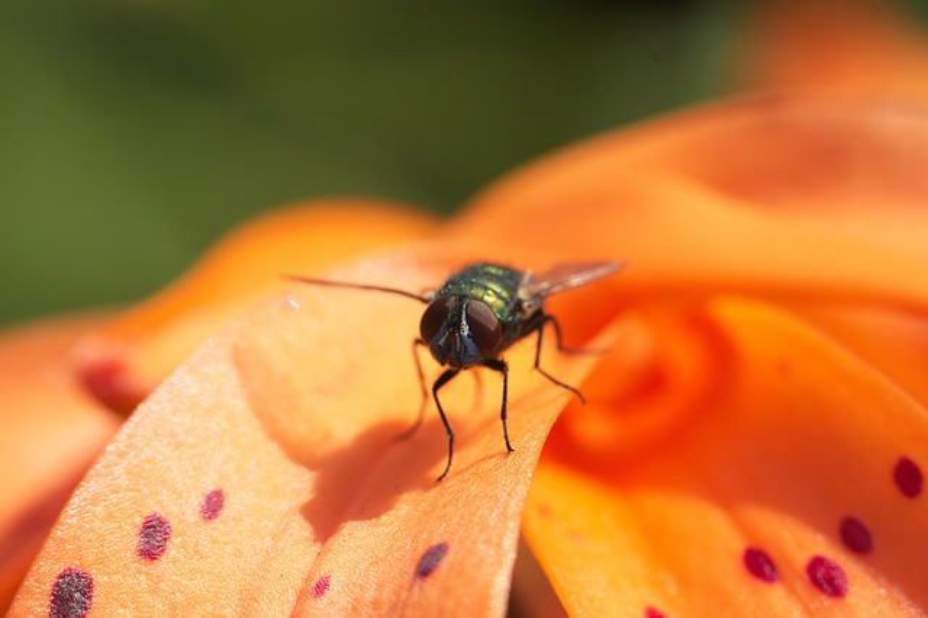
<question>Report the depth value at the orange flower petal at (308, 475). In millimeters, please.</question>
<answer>69 millimeters</answer>
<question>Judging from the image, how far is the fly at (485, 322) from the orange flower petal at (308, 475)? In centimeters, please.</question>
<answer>0.9 centimeters</answer>
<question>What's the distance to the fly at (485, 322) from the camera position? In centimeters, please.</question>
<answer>7.4 centimeters</answer>
